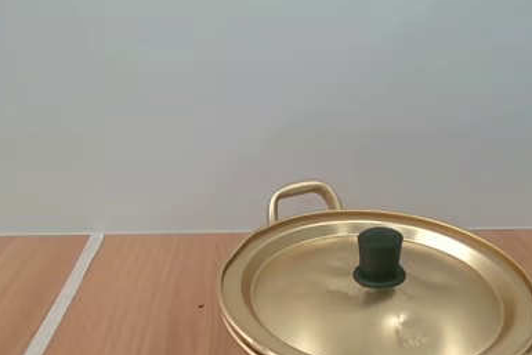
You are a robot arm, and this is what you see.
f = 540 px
Question: Let's figure out how wide the black knob at <379, 270> is. (Unit: metres) Return JSON.
Answer: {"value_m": 0.021}

Question: What is the length of the black knob at <379, 270> at its widest or tallest, whichever is longer? (Unit: metres) Return JSON.
Answer: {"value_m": 0.032}

Question: What distance separates the black knob at <379, 270> from the gold pot at <387, 322>? (Unit: metres) Return JSON.
Answer: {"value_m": 0.032}

